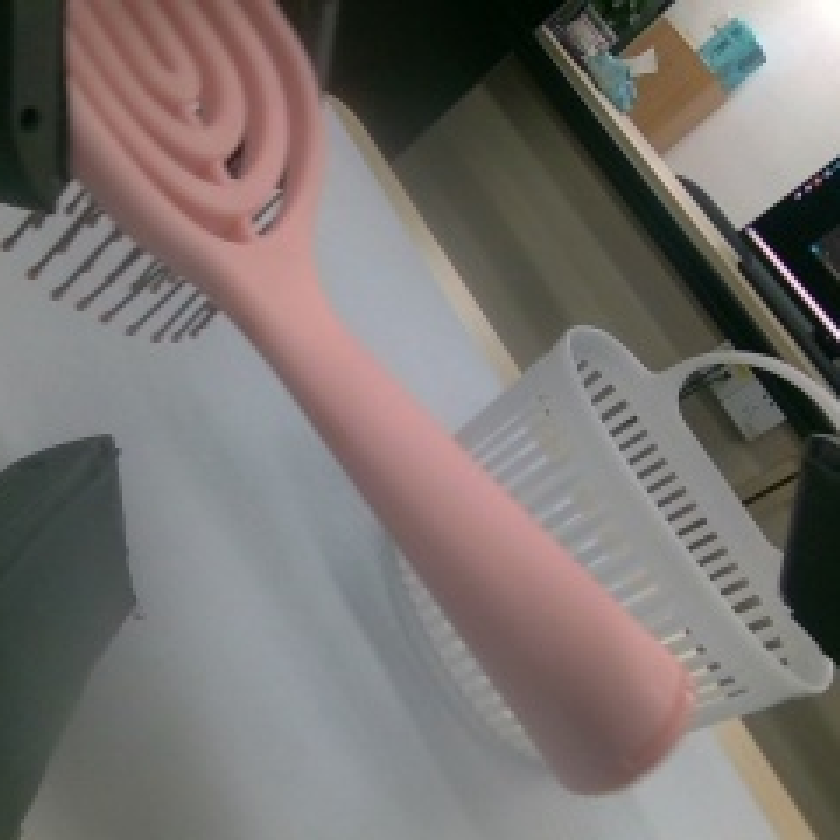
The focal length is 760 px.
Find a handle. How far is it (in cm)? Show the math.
Position in the image: (586, 673)
Edges: (313, 285), (649, 764)
Span in pixels = √((649 − 313)² + (764 − 285)²) = 585 px
Actual span ≈ 9.5 cm
Depth = focal length × actual span ÷ span in pixels = 760 × 9.5 ÷ 585 = 12.3 cm
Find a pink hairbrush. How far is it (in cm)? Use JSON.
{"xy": [194, 96], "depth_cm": 12.1}
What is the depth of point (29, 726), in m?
0.07
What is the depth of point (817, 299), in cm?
161.0
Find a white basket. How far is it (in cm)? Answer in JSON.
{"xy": [582, 439], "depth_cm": 22.4}
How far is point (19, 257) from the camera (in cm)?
23.0
